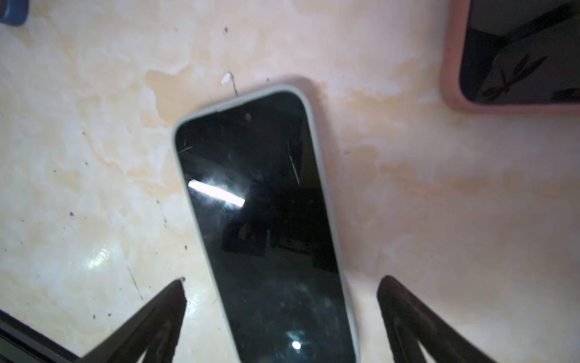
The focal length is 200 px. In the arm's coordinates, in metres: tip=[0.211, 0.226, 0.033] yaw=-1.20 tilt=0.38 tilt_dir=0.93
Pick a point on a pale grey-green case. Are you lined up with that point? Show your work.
Pale grey-green case: pixel (266, 220)
Where the gripper would land: (285, 268)
Offset right in the image ~ -0.010 m
Offset up in the image ~ 0.025 m
Image right, in the arm's axes = (cos(yaw), sin(yaw)) = (cos(-1.20), sin(-1.20)) = (0.362, -0.932)
Image up, in the arm's axes = (-sin(yaw), cos(yaw)) = (0.932, 0.362)
Move = offset right * image right + offset up * image up = -0.010 * (0.362, -0.932) + 0.025 * (0.932, 0.362) = (0.020, 0.018) m
Goal = tip + move = (0.211, 0.226) + (0.020, 0.018) = (0.231, 0.244) m
Length of the move = sqrt(0.020**2 + 0.018**2) = 0.027 m
Lined up (within 0.02 m)? 0.027 >= 0.02, so no
